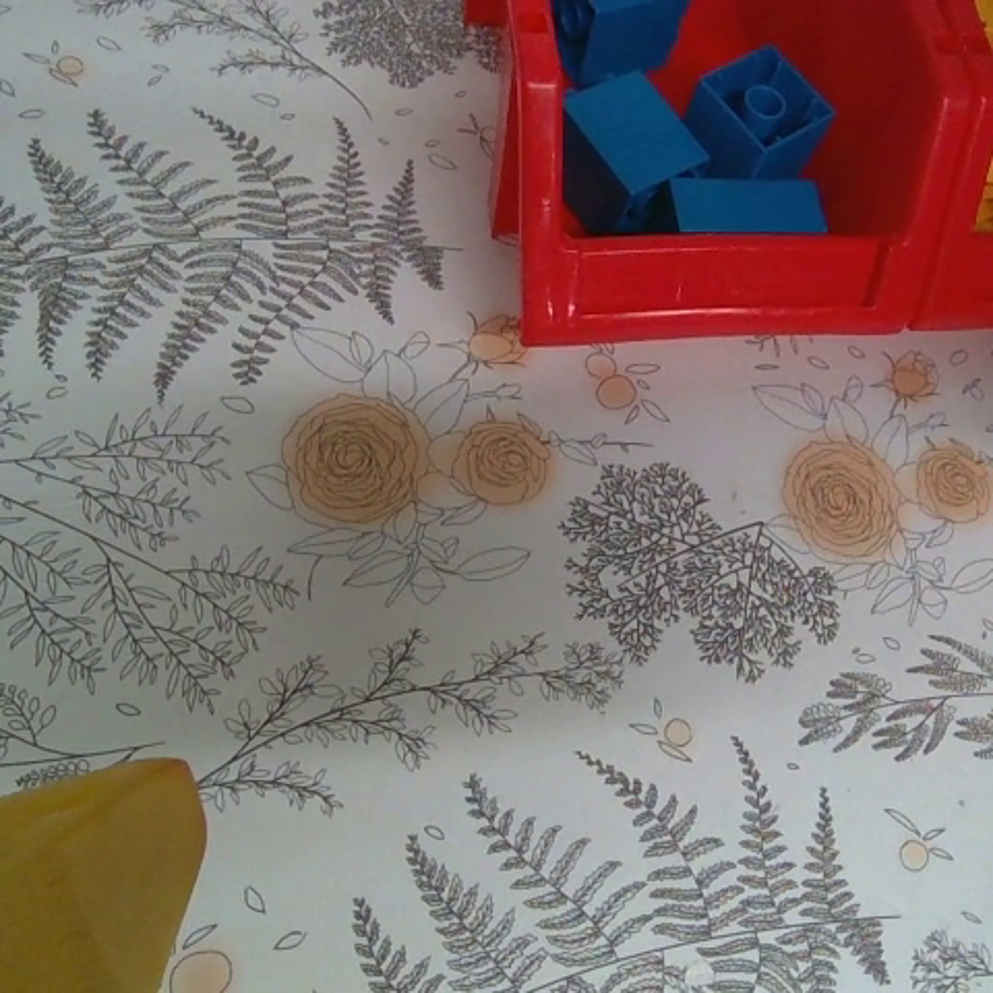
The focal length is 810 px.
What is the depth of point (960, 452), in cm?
26.8
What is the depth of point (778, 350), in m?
0.267
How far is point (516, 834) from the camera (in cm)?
20.2
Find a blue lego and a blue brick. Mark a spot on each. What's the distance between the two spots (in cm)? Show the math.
Blue lego: pixel (756, 114), depth: about 24.2 cm
Blue brick: pixel (691, 205), depth: about 23.7 cm
Offset across the image: about 3.6 cm
Depth offset = 24.2 - 23.7 = 0.5 cm
Total distance = sqrt(offset across the image^2 + depth offset^2) = sqrt(3.6^2 + 0.5^2) = 3.6 cm
